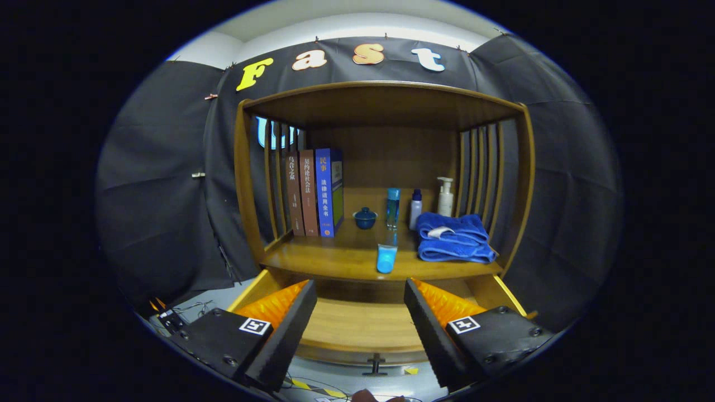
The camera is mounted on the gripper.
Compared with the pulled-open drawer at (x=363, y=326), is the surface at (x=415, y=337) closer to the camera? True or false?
True.

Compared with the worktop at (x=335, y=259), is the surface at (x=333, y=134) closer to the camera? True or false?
False.

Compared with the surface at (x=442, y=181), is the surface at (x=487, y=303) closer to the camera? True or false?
True.

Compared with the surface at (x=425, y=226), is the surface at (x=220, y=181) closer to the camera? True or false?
False.

